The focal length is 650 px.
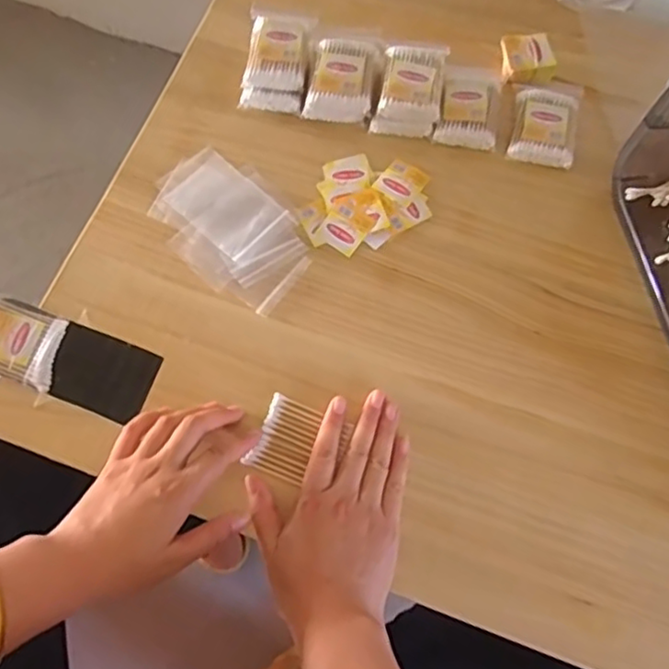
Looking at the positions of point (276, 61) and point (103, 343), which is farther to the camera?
point (103, 343)

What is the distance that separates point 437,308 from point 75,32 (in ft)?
3.464

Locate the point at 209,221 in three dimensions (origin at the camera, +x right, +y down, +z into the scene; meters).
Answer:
(-0.112, -0.101, 0.574)

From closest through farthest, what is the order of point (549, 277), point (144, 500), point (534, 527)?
1. point (144, 500)
2. point (534, 527)
3. point (549, 277)

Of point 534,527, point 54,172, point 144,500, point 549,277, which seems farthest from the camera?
point 54,172

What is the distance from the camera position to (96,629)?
0.872 metres

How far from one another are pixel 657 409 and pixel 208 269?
1.265ft

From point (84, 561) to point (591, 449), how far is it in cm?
37.9

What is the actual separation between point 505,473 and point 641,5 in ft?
1.591

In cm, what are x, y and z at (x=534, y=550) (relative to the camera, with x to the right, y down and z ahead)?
(15.2, 16.4, 50.0)

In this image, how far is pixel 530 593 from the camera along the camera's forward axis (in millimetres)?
489

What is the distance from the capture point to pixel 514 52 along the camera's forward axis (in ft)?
2.077

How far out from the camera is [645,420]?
20.47 inches

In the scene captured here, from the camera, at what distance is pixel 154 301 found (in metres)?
0.545

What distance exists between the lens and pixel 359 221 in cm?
57.9

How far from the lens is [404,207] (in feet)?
1.924

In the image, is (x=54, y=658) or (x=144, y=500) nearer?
(x=144, y=500)

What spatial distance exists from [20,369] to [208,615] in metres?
0.567

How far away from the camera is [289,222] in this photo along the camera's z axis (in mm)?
575

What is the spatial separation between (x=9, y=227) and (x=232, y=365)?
0.821 metres

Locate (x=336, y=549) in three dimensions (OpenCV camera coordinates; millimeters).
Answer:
(1, 149, 454)

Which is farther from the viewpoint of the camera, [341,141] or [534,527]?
[341,141]

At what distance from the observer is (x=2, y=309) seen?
534mm
